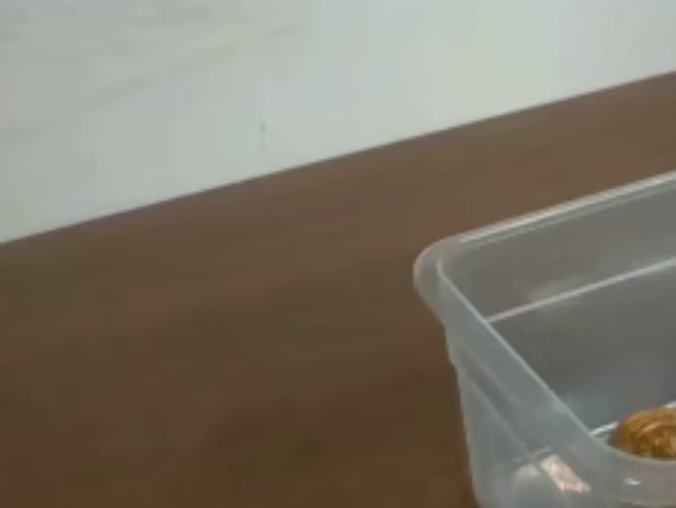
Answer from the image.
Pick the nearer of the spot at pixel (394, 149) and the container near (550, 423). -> container near (550, 423)
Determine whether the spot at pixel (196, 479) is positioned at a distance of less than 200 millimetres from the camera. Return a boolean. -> false
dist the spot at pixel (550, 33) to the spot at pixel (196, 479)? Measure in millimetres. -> 429
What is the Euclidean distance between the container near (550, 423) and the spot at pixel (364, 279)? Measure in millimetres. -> 272
